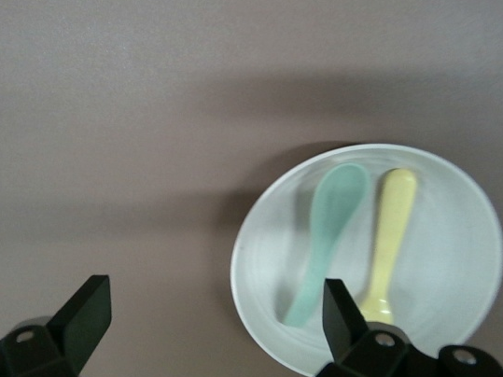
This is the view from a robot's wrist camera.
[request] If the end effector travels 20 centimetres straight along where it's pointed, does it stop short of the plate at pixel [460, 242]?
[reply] Nope
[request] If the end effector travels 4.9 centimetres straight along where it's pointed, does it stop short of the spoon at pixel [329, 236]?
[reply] Yep
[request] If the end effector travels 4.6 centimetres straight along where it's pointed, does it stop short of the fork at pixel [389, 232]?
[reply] Yep
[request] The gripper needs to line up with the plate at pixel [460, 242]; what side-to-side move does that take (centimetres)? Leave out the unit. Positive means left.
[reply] -18.5
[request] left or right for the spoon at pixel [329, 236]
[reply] right
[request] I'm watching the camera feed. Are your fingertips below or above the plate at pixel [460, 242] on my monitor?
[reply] Below
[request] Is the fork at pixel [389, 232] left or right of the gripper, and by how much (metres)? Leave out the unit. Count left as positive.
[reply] -0.125
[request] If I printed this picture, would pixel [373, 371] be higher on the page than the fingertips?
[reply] Nope
